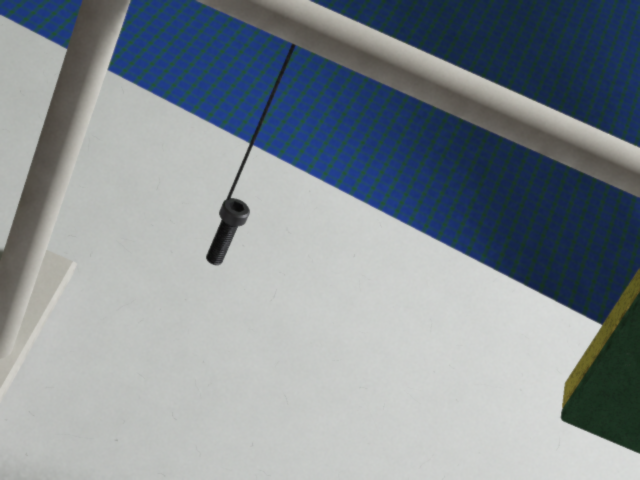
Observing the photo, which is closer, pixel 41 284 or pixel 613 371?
pixel 613 371

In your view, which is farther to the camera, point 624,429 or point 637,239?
point 637,239

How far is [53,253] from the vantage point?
0.815m

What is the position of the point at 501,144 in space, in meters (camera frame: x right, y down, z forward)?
(0.299, -0.157, 2.593)

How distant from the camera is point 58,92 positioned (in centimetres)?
65.3

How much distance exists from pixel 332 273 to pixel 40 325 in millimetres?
194

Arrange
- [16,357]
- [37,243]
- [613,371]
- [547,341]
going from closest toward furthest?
1. [613,371]
2. [37,243]
3. [16,357]
4. [547,341]

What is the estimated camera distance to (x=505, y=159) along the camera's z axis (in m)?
2.564

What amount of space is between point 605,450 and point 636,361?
0.237 m

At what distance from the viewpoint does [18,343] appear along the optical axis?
2.493 feet

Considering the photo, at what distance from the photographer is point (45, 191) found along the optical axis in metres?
0.682

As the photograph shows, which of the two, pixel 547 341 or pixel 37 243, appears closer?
pixel 37 243

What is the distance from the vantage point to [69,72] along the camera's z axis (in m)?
0.644

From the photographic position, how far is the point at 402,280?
0.922 metres

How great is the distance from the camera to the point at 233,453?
2.538ft

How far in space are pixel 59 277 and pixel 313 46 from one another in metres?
0.250

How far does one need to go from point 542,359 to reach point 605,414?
0.246 metres

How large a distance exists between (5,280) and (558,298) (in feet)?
5.560

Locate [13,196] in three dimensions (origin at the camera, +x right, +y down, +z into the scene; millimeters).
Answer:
(-166, -24, 855)

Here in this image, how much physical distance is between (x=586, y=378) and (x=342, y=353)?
220 mm

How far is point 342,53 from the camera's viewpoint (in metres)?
0.611

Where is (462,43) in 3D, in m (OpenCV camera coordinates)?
(0.253, -0.349, 2.794)

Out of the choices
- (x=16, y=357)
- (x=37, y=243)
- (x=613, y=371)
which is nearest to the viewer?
(x=613, y=371)
